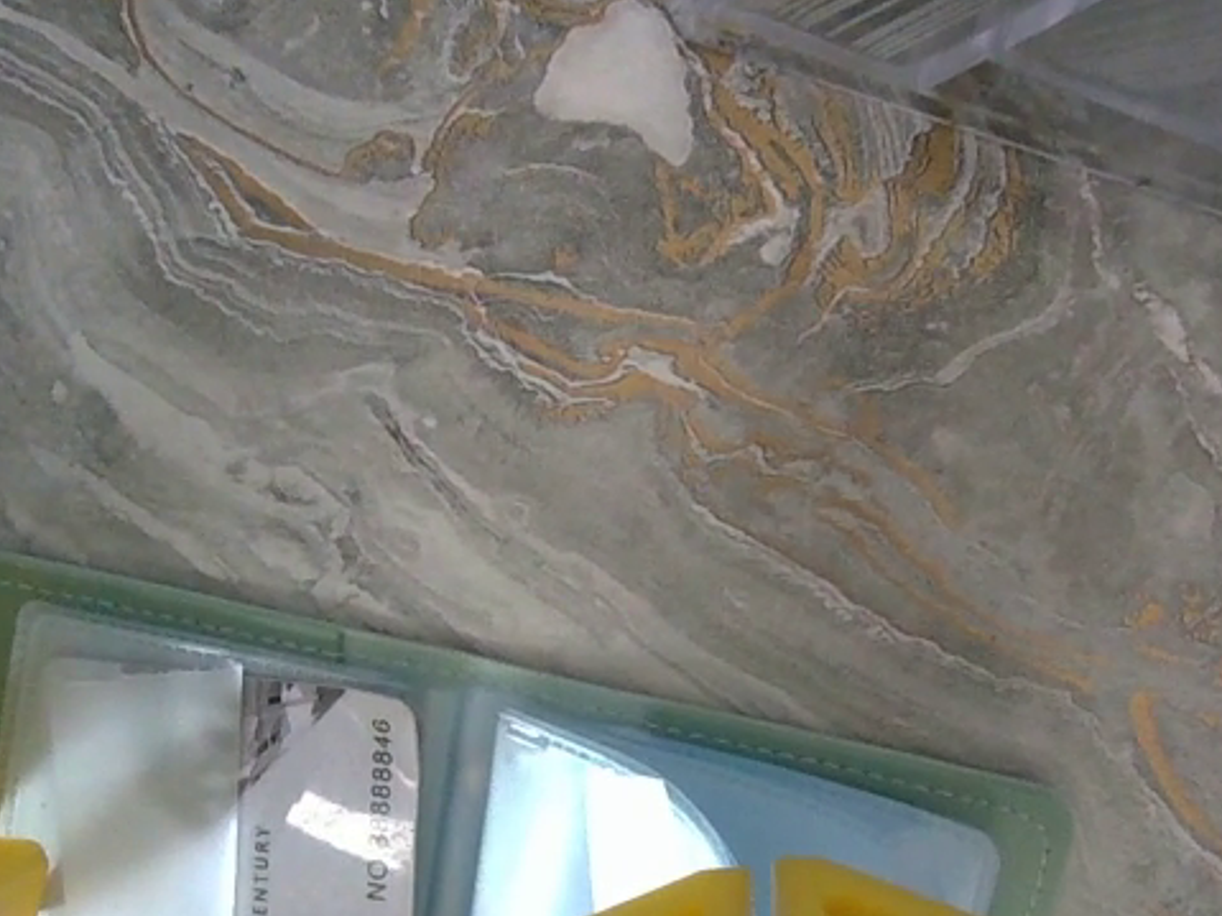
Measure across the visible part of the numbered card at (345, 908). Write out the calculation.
True size ≈ 2.3 cm
Edges: (236, 905), (412, 911)
Apparent size = √((412 - 236)² + (911 - 905)²) = 176 px
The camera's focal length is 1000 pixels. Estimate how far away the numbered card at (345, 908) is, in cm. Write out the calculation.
Distance = focal length × true size / apparent size = 1000 × 2.3 / 176 = 13.1 cm
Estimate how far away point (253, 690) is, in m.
0.132
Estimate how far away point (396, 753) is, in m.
0.132
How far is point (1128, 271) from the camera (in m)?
0.127
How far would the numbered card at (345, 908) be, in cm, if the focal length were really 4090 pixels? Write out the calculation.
Distance = focal length × true size / apparent size = 4090 × 2.3 / 176 = 53.4 cm
